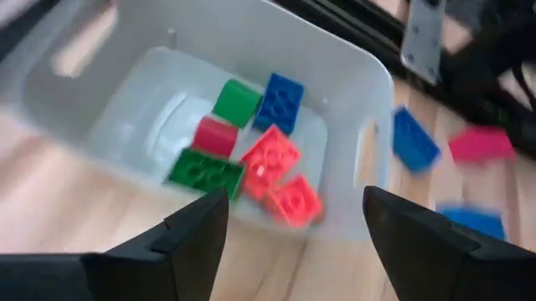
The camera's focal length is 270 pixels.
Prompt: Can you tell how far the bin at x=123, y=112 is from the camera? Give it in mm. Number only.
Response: 200

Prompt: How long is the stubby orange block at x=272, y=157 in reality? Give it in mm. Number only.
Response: 50

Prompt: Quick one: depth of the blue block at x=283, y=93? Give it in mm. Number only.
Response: 229

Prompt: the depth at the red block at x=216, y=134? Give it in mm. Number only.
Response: 199

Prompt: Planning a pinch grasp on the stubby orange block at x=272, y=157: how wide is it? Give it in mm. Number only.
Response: 31

